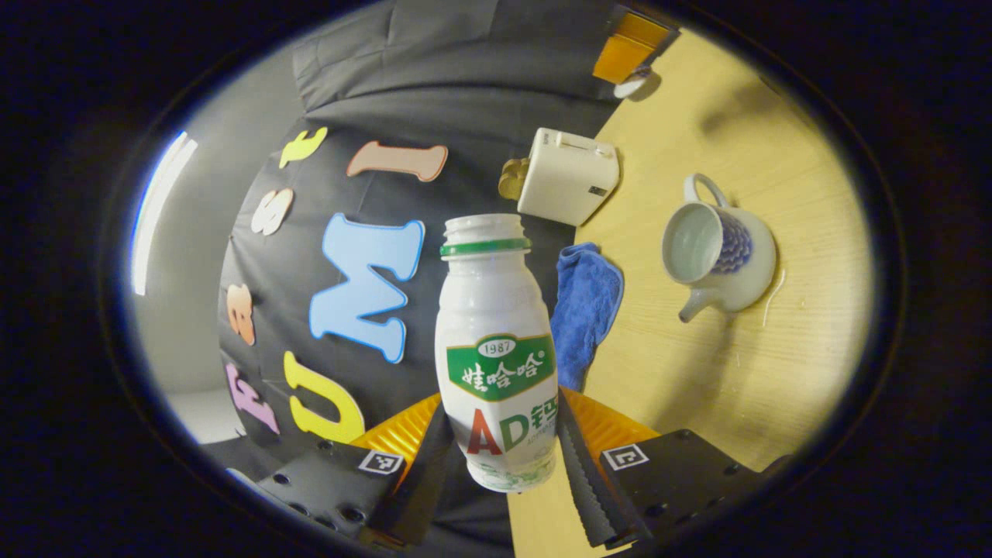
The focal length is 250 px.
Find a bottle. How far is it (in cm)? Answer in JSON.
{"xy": [494, 346], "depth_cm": 9.2}
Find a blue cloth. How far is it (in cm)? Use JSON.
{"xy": [590, 277], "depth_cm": 42.2}
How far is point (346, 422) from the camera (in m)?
0.56
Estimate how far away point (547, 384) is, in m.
0.10
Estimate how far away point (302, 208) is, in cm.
59.4
